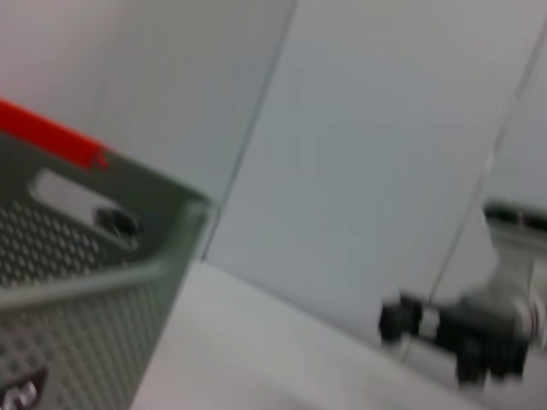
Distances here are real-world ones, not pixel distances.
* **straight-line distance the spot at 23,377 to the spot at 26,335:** 2.3 centimetres.
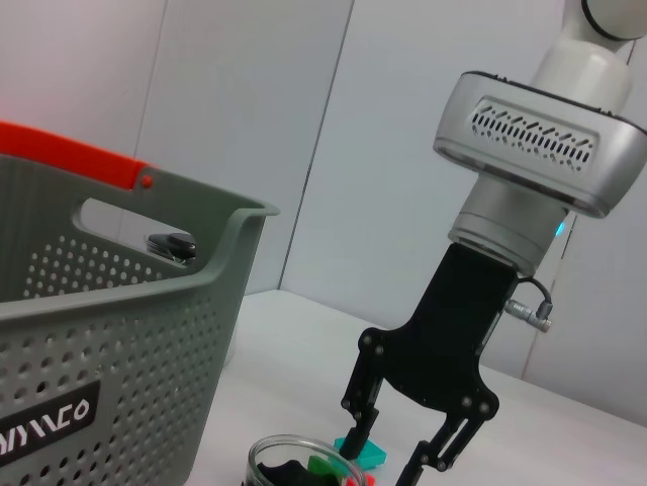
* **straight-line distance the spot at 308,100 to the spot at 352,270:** 26.7 centimetres.
